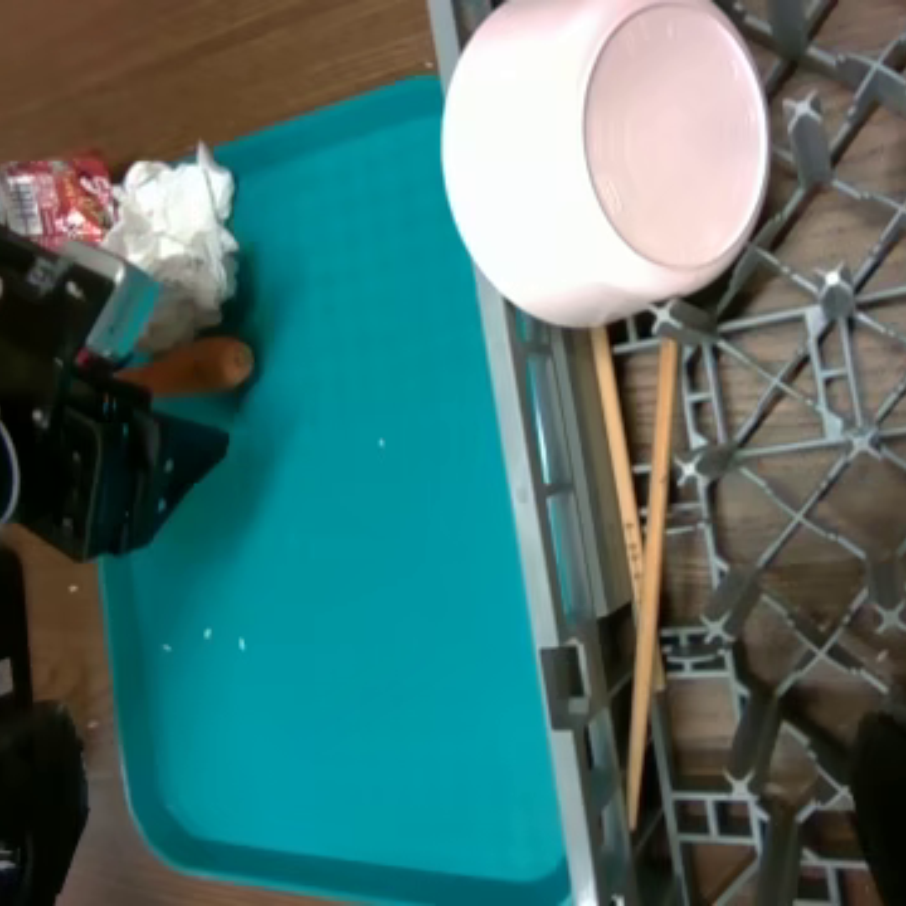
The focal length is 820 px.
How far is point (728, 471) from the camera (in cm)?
34.2
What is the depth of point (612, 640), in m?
0.321
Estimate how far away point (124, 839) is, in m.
0.526
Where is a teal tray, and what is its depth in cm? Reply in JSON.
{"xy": [338, 768], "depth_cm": 44.5}
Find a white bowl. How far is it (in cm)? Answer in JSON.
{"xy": [607, 159], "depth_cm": 24.2}
